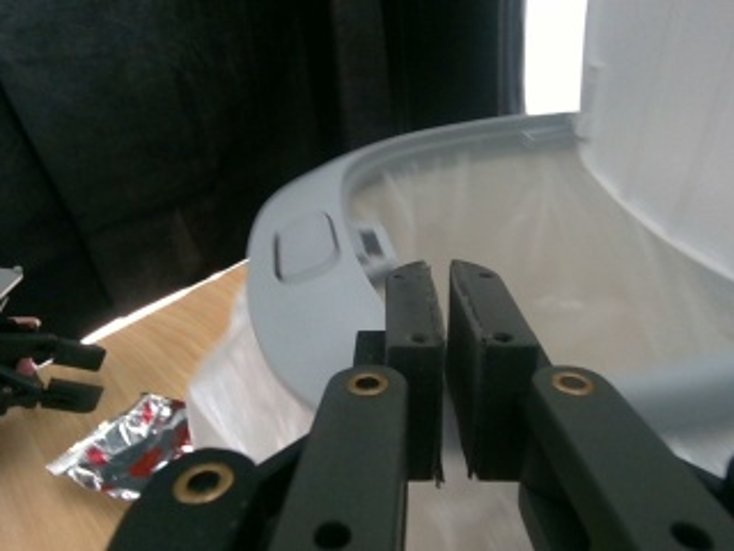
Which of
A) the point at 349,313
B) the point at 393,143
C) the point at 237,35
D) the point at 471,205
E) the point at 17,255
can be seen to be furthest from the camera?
the point at 237,35

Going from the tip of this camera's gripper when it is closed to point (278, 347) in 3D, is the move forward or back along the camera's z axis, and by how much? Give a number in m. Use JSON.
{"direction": "forward", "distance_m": 0.023}

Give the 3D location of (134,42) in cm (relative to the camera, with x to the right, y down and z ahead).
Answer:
(-52.4, -52.6, 115.0)

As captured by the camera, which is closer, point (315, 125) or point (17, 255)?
point (17, 255)

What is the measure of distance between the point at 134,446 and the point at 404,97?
5.084 feet

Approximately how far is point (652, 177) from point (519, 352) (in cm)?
16.8

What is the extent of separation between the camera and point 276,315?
0.145 meters

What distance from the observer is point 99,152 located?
3.918 feet

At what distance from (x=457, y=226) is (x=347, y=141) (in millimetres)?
1435

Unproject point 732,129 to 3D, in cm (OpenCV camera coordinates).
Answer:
(12.4, -4.9, 16.0)

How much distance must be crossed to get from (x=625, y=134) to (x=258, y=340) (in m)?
0.181

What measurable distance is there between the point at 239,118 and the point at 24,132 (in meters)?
0.497

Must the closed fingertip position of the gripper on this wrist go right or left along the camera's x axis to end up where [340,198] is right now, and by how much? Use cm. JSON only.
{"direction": "left", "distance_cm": 2.5}

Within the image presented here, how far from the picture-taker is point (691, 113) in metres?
0.176

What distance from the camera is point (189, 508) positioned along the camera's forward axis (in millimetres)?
52

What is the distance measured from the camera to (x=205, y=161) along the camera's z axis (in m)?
1.367

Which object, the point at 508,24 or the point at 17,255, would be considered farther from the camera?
the point at 508,24

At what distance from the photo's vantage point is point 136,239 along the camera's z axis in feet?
4.332

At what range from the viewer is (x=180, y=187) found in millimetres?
1343

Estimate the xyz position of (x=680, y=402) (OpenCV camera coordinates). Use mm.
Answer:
(64, 26, 98)

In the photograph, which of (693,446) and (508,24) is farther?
(508,24)

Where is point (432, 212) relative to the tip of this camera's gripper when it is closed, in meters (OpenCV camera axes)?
(0.020, -0.040, 0.153)

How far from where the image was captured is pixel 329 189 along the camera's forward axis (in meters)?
0.203

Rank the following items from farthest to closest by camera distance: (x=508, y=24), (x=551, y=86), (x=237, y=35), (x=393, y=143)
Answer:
(x=551, y=86)
(x=508, y=24)
(x=237, y=35)
(x=393, y=143)

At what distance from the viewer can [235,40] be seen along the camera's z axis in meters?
1.301

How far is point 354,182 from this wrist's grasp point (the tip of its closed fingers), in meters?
0.129

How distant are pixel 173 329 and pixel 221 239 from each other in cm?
95.2
